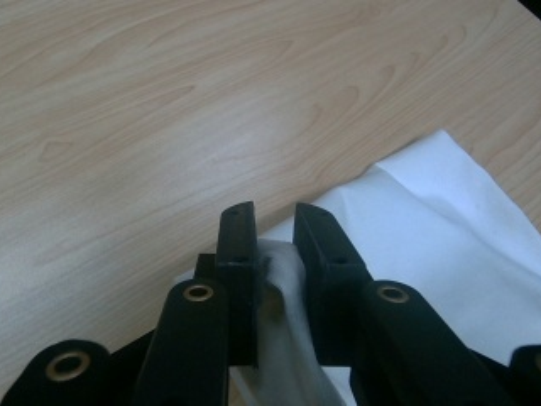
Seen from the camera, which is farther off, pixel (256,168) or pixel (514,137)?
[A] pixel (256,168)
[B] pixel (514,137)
[B] pixel (514,137)
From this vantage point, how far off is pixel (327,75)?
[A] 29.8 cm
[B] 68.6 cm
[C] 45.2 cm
[A] 29.8 cm
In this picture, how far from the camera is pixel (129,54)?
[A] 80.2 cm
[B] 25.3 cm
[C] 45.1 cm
[B] 25.3 cm
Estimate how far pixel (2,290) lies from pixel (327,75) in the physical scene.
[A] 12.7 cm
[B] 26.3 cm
[B] 26.3 cm
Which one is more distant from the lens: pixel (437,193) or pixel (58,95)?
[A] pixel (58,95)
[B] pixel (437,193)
[B] pixel (437,193)
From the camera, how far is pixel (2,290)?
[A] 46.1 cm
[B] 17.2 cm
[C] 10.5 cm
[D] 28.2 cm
[B] 17.2 cm
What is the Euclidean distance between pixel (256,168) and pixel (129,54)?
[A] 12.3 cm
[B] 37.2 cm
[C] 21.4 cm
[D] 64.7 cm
[A] 12.3 cm
